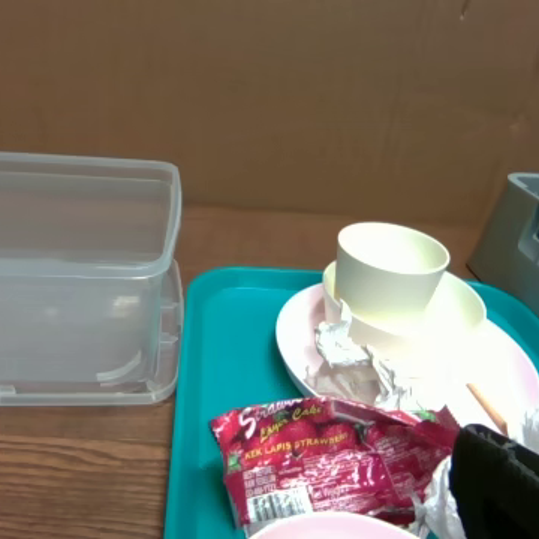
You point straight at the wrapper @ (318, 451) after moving 0.053 m right and 0.132 m down.
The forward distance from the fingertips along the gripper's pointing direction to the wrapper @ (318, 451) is 0.123 m.
